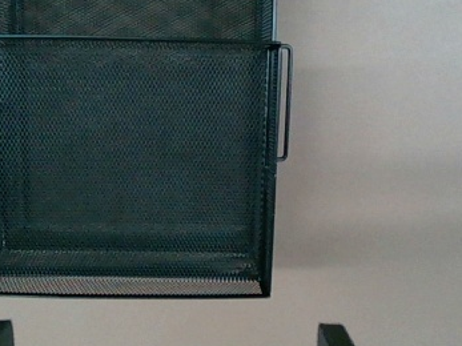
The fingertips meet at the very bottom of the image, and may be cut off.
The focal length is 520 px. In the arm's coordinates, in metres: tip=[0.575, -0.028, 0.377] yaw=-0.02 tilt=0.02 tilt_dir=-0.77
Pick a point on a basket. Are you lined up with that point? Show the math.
Basket: pixel (113, 67)
Where the gripper would land: (185, 160)
Error right in the image ≈ -0.071 m
Error up in the image ≈ 0.096 m
Image right, in the arm's axes = (cos(yaw), sin(yaw)) = (cos(-0.02), sin(-0.02)) = (1.000, -0.020)
Image up, in the arm's axes = (-sin(yaw), cos(yaw)) = (0.020, 1.000)
Move = error right * image right + error up * image up = -0.071 * (1.000, -0.020) + 0.096 * (0.020, 1.000) = (-0.069, 0.097) m
New position = tip + move = (0.575, -0.028) + (-0.069, 0.097) = (0.506, 0.069) m
Length of the move = sqrt((-0.069)^2 + 0.097^2) = 0.119 m
Lined up (within 0.02 m)? 0.119 >= 0.02, so no
